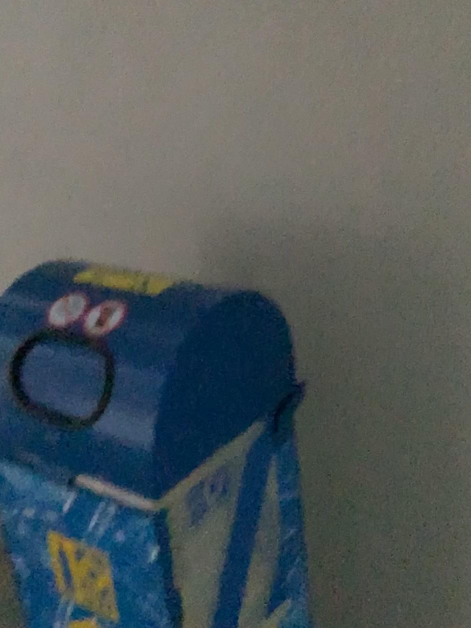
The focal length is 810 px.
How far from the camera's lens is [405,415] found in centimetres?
153

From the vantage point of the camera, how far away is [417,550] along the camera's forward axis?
165cm

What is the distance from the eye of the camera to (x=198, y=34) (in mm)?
1418

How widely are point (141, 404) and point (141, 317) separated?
0.41ft

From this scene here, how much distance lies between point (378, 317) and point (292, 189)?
0.28 metres

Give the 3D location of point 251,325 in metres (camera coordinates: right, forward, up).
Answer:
(0.02, 1.23, -0.02)

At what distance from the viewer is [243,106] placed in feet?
4.70

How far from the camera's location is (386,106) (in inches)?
51.0

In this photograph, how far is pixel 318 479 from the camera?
167 cm

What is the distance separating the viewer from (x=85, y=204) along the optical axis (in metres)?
1.74

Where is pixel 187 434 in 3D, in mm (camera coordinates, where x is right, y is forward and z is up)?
(-67, 1127, -165)

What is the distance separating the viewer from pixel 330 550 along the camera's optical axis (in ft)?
5.70

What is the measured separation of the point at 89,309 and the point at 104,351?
0.28 feet

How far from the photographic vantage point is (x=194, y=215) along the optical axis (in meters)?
1.59

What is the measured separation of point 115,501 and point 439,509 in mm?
706

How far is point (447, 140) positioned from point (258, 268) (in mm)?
454

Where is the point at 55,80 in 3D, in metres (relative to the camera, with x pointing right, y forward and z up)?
(-0.37, 1.63, 0.48)
